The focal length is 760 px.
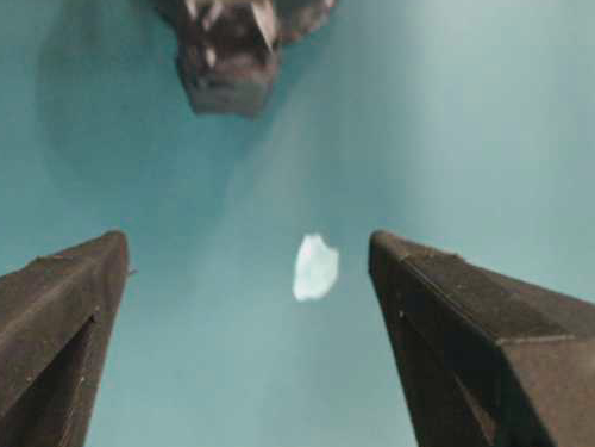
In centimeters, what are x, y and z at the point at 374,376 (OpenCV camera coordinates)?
(2.1, 4.1, 20.7)

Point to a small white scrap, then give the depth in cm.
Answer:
(315, 267), 21.1 cm

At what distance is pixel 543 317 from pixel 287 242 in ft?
0.355

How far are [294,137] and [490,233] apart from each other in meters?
0.061

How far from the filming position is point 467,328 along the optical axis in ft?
0.370

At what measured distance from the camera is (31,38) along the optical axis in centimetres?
21.5

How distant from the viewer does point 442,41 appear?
8.64 inches

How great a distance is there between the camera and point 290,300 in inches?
8.23

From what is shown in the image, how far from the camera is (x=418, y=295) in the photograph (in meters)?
0.135

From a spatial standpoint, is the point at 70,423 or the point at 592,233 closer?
the point at 70,423

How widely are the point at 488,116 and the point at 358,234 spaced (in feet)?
0.164

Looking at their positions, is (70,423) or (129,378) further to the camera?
(129,378)

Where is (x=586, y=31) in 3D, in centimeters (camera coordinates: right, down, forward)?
(8.3, -5.5, 22.1)

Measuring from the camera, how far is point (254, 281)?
20.9 centimetres

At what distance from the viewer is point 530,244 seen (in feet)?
0.699

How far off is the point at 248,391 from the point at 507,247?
0.082 meters

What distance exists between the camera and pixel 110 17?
8.56 inches
